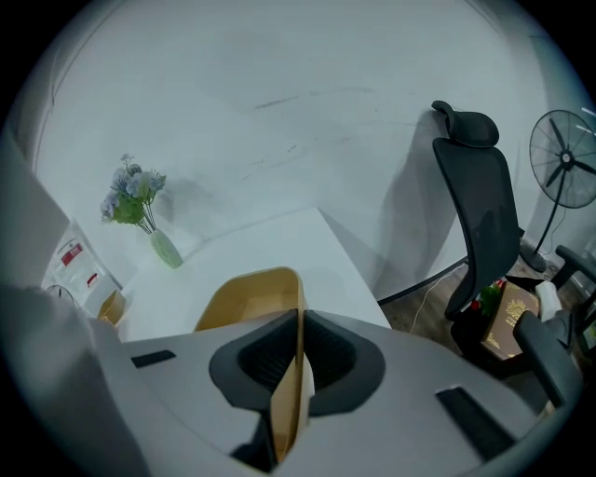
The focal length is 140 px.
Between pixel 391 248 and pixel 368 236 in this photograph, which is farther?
pixel 391 248

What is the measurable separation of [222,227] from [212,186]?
0.136 meters

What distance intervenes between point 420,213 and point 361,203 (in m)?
0.318

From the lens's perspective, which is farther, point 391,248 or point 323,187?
point 391,248

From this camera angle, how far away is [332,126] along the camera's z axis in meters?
0.319

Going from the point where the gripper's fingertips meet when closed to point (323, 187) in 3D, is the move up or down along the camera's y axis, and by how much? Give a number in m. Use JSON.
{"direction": "up", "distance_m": 0.214}

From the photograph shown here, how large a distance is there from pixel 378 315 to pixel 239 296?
16.2 centimetres

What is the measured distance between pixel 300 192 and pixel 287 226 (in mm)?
120

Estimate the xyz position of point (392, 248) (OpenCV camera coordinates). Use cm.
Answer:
(42.1, 3.5, 56.9)

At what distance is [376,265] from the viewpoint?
61.2 cm

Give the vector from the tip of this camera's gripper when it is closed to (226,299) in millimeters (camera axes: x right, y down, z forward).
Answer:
(-79, 17, 42)

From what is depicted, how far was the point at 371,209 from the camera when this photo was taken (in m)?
0.463

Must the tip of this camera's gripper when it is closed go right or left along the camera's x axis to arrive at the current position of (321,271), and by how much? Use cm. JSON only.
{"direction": "right", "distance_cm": 4.1}

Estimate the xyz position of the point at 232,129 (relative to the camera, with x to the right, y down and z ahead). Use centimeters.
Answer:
(-17.9, -29.5, 29.6)

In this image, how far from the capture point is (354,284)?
177 mm

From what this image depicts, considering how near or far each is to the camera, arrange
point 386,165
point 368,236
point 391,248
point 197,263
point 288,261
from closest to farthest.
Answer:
point 288,261 < point 197,263 < point 386,165 < point 368,236 < point 391,248

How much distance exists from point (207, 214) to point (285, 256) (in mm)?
326

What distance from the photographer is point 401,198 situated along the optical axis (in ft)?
1.490

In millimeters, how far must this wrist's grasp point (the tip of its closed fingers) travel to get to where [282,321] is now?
19

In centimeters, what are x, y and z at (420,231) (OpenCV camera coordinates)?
(57.1, -4.3, 54.4)

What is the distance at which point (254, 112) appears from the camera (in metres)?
0.281

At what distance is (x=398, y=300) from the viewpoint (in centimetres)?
81.0

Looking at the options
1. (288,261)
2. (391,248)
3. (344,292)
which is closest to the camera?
(344,292)

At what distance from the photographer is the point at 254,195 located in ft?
1.299

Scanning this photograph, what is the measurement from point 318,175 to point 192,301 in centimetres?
43.7

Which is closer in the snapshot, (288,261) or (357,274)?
(357,274)

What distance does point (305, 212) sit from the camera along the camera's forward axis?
16.41 inches
